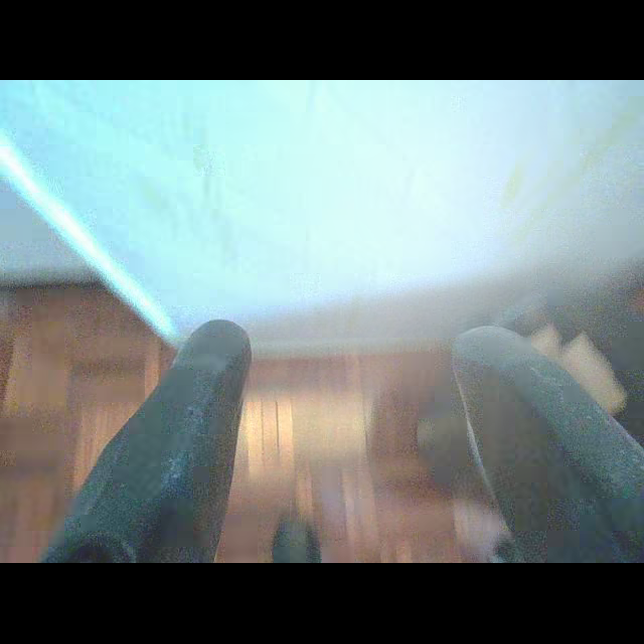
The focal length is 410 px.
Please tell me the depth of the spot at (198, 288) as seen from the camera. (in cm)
around 50.0 centimetres
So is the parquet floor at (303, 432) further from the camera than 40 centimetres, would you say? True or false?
true
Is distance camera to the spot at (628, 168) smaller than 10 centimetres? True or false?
false
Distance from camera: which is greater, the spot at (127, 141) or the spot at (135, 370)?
the spot at (135, 370)
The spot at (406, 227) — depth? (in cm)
around 40.2 centimetres
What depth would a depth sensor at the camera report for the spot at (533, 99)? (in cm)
around 25.8 centimetres
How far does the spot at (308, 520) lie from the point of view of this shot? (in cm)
around 64.3 centimetres
